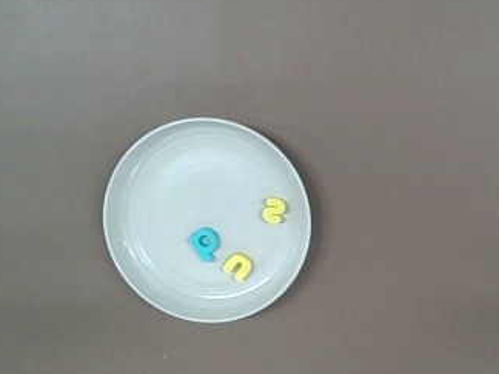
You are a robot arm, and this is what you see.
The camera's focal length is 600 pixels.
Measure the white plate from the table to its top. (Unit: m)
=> Its top is 0.019 metres up.
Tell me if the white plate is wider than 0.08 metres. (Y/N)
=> Y.
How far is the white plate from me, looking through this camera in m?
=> It's about 0.583 metres away.
